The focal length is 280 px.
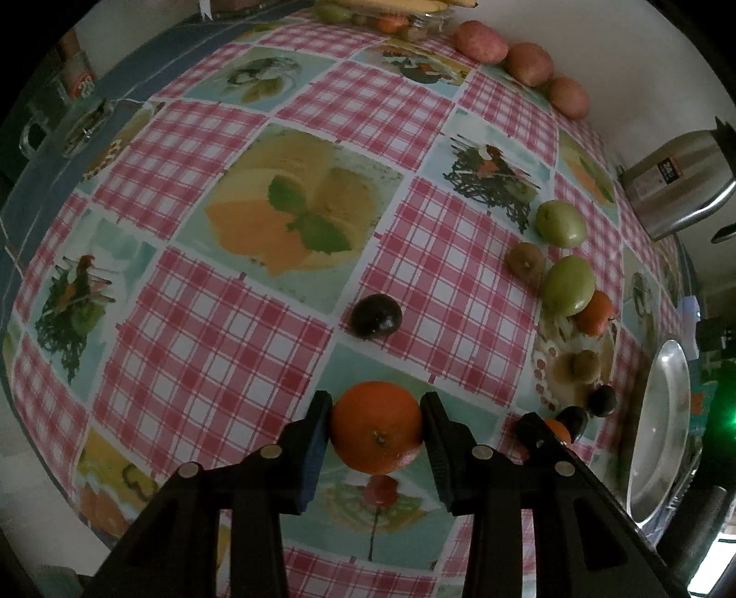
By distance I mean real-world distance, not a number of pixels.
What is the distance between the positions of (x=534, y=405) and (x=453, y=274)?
0.109 meters

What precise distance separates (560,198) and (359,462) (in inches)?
11.29

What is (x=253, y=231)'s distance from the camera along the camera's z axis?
15.4 centimetres

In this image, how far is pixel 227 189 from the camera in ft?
0.507

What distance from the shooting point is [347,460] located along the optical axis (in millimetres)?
100

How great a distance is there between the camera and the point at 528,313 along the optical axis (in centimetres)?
18.2

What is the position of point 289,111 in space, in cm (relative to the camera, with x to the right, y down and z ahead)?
(-6.7, -17.2, 17.4)

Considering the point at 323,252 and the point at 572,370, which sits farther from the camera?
the point at 572,370

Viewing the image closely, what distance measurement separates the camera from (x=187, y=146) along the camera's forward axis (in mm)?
153

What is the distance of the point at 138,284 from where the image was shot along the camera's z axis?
132mm

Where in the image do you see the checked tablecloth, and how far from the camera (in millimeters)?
(193, 350), 135 millimeters

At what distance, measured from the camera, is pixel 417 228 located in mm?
175

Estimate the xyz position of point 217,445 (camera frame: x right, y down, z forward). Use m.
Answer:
(-0.085, 0.067, 0.128)

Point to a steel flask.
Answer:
[676, 184]

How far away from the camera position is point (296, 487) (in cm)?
6.4

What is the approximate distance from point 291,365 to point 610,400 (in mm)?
243

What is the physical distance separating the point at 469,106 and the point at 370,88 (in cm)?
10.3

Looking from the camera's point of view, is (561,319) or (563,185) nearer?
(561,319)

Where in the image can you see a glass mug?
[51,115]

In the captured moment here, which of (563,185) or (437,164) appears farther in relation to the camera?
(563,185)
